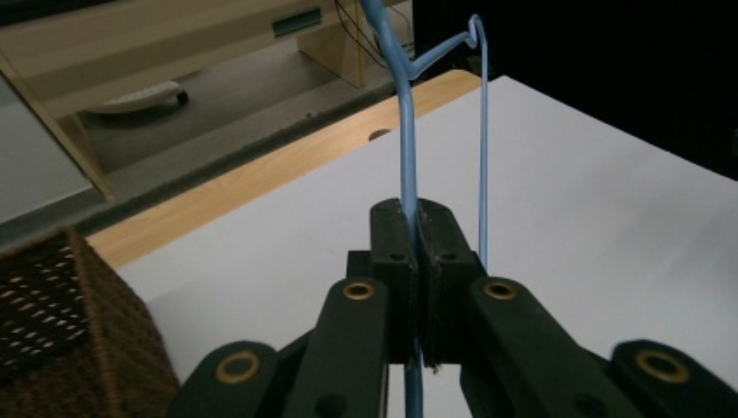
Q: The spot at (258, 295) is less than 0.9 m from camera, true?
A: Yes
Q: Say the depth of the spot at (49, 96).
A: 1.104 m
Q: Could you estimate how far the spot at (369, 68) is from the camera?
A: 1.761 m
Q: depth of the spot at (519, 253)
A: 0.393 m
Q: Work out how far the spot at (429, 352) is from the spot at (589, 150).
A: 0.509 m
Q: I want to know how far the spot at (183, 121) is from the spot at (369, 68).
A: 0.863 m
